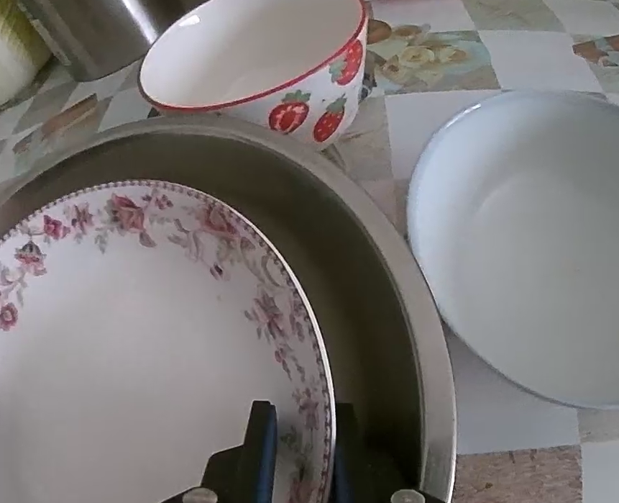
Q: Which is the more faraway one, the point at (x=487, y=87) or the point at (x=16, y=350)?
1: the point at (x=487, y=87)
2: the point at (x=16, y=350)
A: 1
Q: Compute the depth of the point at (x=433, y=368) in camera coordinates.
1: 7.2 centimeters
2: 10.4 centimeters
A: 2
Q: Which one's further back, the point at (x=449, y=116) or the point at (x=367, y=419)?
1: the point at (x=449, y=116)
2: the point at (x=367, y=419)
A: 1
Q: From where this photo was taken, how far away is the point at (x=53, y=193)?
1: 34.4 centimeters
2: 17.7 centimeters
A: 2
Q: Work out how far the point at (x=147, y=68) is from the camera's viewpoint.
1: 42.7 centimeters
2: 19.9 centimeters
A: 2
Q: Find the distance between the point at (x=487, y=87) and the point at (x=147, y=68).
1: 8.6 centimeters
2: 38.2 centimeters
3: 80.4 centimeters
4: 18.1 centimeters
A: 4
